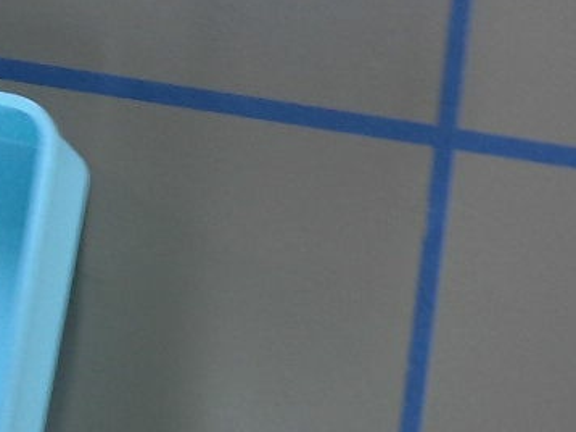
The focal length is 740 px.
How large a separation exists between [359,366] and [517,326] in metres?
0.084

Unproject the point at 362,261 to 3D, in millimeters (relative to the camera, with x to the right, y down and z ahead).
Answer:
(37, 23, 374)

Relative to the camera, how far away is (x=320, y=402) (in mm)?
369

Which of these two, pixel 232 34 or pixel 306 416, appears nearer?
pixel 306 416

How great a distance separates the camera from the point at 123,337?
38.0 centimetres

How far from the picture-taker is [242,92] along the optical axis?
382mm

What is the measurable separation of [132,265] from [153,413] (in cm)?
7.6

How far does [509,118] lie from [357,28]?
3.58 inches

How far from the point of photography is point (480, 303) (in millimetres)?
380

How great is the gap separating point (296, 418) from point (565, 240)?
164mm

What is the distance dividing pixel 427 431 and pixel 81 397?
6.91 inches

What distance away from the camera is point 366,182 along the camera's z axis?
0.378 metres

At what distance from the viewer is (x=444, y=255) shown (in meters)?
0.379

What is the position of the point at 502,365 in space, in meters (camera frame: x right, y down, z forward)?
(0.109, 0.076, 0.381)

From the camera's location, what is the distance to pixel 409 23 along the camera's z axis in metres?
0.392

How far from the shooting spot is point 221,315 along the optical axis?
1.230 ft

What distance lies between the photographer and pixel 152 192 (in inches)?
15.23

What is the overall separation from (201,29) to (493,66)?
0.504 ft

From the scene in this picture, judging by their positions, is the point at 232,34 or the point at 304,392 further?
the point at 232,34

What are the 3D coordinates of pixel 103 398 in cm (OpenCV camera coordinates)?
(-9.3, 9.2, 37.1)
